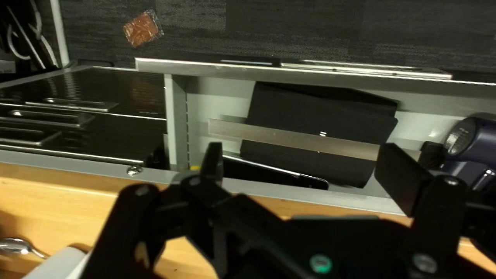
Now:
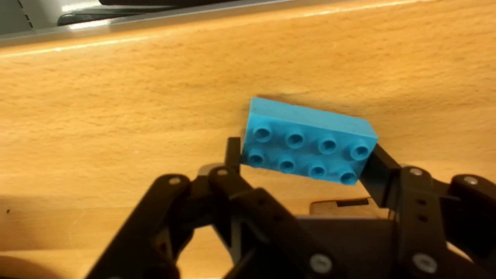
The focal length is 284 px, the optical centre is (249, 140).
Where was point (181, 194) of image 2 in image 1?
on the gripper
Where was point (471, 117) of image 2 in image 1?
out of view
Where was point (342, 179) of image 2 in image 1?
out of view
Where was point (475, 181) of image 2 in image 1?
on the gripper
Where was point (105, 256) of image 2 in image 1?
on the gripper
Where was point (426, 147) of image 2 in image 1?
out of view
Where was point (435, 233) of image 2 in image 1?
on the gripper
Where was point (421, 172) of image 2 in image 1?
on the gripper
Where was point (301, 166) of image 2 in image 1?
out of view
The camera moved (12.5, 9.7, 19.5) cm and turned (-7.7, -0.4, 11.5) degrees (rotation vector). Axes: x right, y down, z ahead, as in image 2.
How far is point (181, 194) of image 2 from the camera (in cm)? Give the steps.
Same point in image 1: it moves with the camera, so can't triangulate
Depth ~ 10.6 cm
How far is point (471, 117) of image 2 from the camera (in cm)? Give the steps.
Same point in image 1: out of view, so can't triangulate
Depth ~ 16.2 cm
